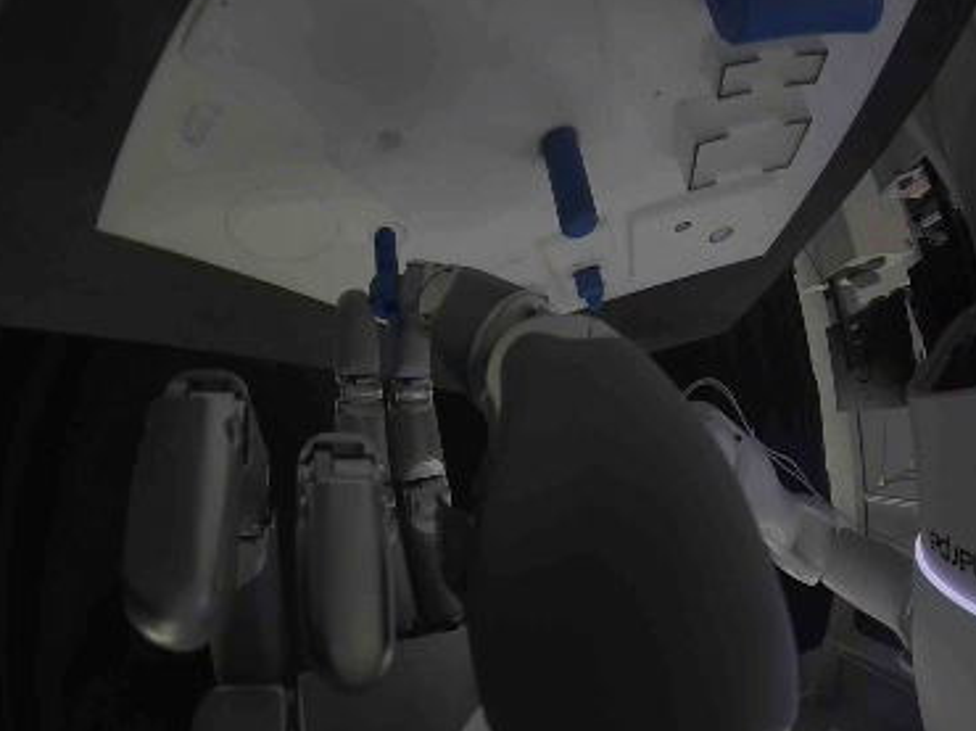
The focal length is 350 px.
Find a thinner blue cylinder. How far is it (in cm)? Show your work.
Position in the image: (573, 199)
Edge pixels: (557, 130), (582, 236)
Span in pixels = √((582 - 557)² + (236 - 130)²) = 109 px
True span ≈ 3.9 cm
Depth = focal length × true span / span in pixels = 350 × 3.9 / 109 = 12.5 cm
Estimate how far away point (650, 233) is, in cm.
23.2
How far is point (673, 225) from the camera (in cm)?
22.2
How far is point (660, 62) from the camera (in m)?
0.105
